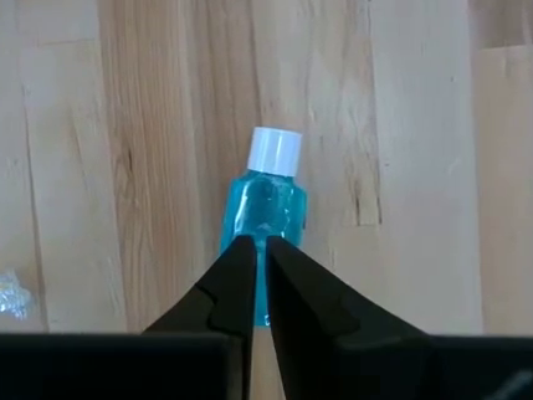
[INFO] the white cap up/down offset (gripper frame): Up 5 millimeters
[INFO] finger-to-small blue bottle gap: 71 millimeters
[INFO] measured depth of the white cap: 176 millimeters
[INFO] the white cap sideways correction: Right 13 millimeters
